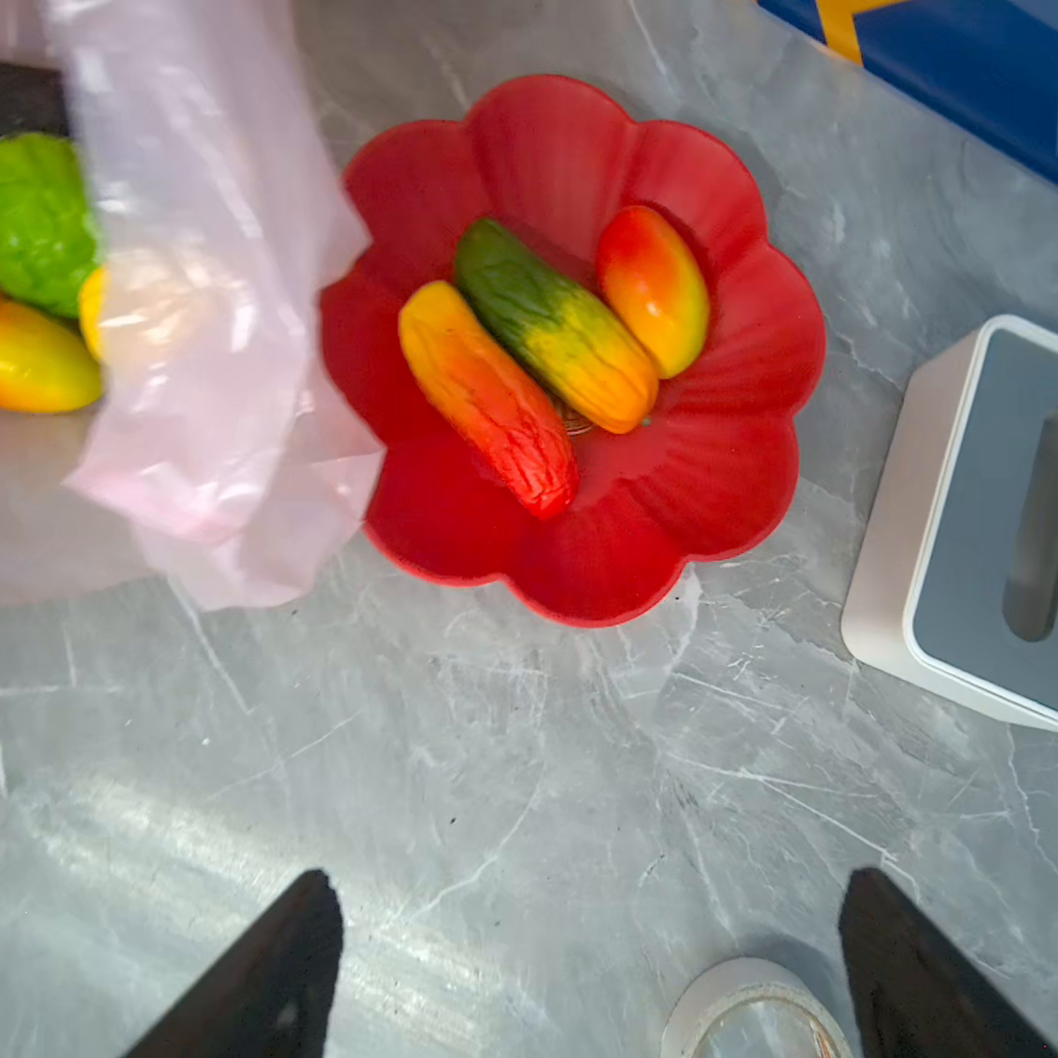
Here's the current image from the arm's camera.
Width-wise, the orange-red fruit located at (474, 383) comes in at 1.6 inches.
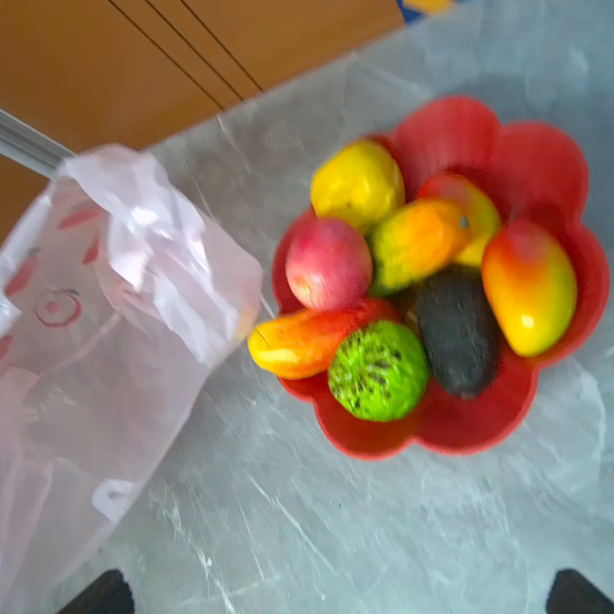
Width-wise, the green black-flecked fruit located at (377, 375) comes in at 2.6 inches.
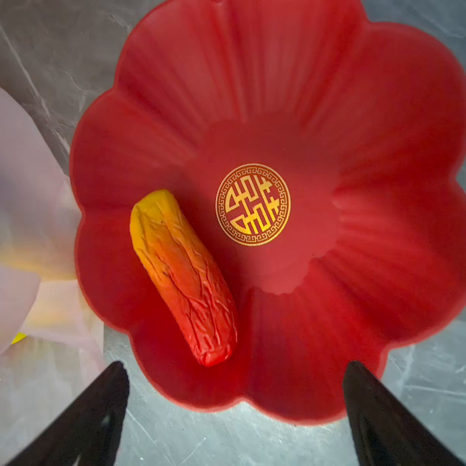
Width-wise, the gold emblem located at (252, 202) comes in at 2.3 inches.
